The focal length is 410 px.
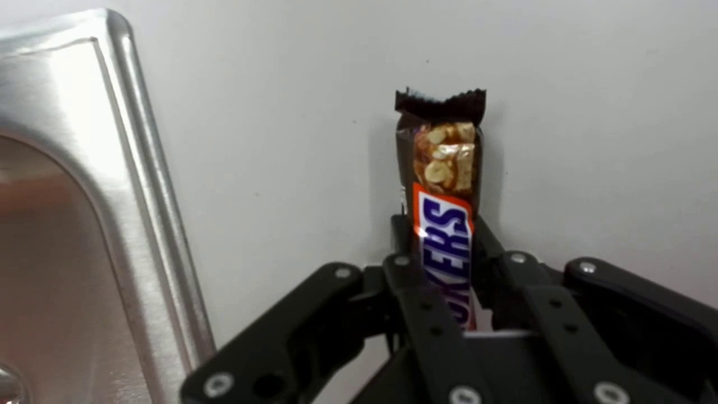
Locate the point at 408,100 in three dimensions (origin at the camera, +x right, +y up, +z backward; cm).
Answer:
(1.6, 3.4, -14.3)

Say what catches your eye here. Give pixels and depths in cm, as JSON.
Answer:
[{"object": "brown packet", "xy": [446, 160], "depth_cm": 13.8}]

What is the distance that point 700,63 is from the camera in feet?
0.525

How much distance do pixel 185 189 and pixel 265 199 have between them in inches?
1.31

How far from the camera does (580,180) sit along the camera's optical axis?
17.0 centimetres

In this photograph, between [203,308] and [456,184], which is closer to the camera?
[456,184]

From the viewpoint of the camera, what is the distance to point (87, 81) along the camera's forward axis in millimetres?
159

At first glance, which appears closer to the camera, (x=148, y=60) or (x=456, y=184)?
(x=456, y=184)

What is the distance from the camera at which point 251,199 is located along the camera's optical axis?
17.2cm

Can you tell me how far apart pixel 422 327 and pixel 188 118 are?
129mm

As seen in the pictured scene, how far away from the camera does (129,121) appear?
0.163 meters

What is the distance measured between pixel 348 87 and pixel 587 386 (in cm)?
12.7

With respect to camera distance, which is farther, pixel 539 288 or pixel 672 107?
pixel 672 107

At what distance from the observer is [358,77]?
0.162 metres

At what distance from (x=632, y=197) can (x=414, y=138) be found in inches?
4.02

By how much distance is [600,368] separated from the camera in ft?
0.244

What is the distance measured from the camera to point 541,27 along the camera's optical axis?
15.8 cm

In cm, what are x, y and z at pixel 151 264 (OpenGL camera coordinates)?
(-9.0, -2.8, -17.4)
